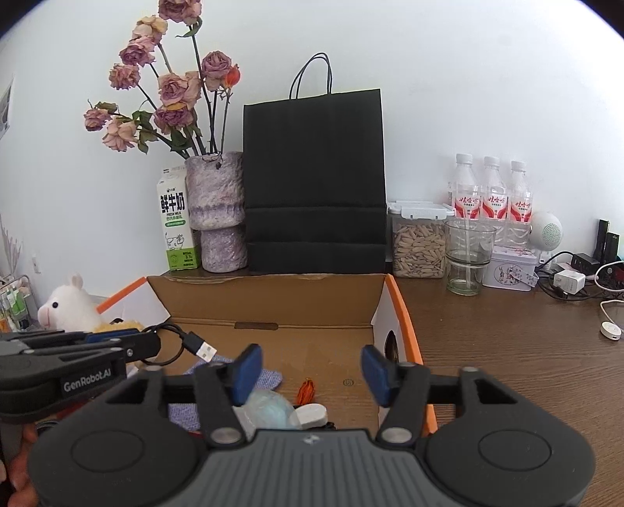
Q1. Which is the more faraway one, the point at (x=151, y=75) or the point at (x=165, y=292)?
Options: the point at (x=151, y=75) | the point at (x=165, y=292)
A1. the point at (x=151, y=75)

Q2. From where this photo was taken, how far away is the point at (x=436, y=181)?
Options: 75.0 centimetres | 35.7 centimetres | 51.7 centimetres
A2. 51.7 centimetres

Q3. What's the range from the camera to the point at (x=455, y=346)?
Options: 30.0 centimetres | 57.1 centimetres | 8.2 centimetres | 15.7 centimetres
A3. 30.0 centimetres

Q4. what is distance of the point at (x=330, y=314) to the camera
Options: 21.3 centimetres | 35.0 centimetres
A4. 35.0 centimetres

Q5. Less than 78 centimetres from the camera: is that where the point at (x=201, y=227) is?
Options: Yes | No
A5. Yes

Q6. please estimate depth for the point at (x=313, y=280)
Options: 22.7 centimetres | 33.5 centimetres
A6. 33.5 centimetres

